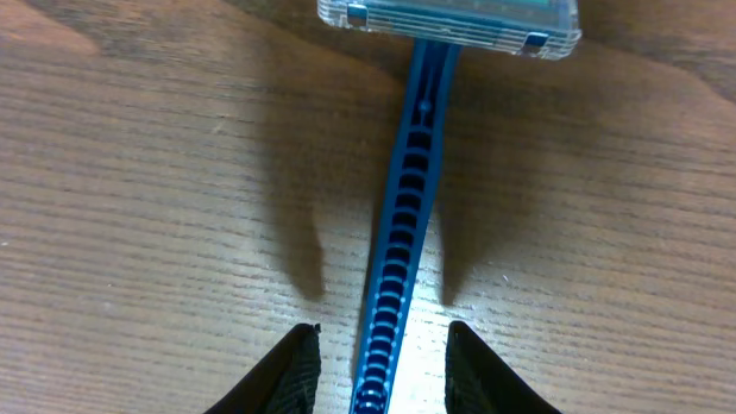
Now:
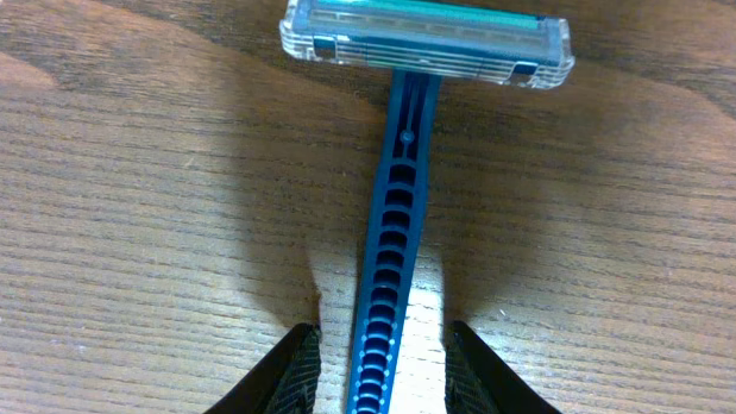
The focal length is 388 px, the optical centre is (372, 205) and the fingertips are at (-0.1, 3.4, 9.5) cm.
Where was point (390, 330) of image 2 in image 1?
[399, 303]
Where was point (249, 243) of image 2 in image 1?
[270, 206]
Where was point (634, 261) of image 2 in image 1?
[629, 231]
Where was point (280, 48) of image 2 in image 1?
[310, 19]
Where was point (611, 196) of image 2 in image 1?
[610, 169]
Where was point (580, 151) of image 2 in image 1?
[583, 126]
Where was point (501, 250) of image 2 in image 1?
[505, 218]
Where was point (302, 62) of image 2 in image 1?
[332, 31]
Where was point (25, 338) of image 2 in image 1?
[54, 294]
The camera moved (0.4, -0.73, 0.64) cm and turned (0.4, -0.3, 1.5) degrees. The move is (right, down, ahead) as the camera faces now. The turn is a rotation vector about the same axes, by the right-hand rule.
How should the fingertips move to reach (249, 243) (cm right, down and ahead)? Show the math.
Same point in image 1: (270, 206)
Lens distortion: small
Corrected for the turn = (270, 206) rotated by (-0.4, 0.3, -1.5) degrees = (272, 211)
Parallax in y = 211 - 243 = -32 px
Pixels from centre = 211 - 205 = 6 px
Depth = (focal length * move down - pixels from centre * move ahead) / parallax = (388 * (-0.73) - 6 * 0.64) / (-32) = (-283.24 - 3.84) / (-32) = -287.08 / (-32) = 9.0 cm
Right of the camera = (x - centre x) * depth / focal length = (249 - 372) * 9.0 / 388 = -2.9 cm
Down from the camera = (y - centre y) * depth / focal length = (243 - 205) * 9.0 / 388 = 0.9 cm
Offset = (right, down, depth) - fingertips = (-2.9, 0.9, 9.0) - (-0.1, 3.4, 9.5) = (-2.8, -2.5, -0.5) cm
Between the fingers? no
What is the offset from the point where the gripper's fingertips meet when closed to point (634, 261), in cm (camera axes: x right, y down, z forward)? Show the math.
Same point in image 1: (629, 231)
Lens distortion: small
Corrected for the turn = (629, 231) rotated by (-0.4, 0.3, -1.5) degrees = (633, 227)
Parallax in y = 227 - 261 = -34 px
Pixels from centre = 227 - 205 = 22 px
Depth = (focal length * move down - pixels from centre * move ahead) / parallax = (388 * (-0.73) - 22 * 0.64) / (-34) = (-283.24 - 14.08) / (-34) = -297.32 / (-34) = 8.7 cm
Right of the camera = (x - centre x) * depth / focal length = (634 - 372) * 8.7 / 388 = 5.9 cm
Down from the camera = (y - centre y) * depth / focal length = (261 - 205) * 8.7 / 388 = 1.3 cm
Offset = (right, down, depth) - fingertips = (5.9, 1.3, 8.7) - (-0.1, 3.4, 9.5) = (6.0, -2.1, -0.8) cm
Between the fingers? no
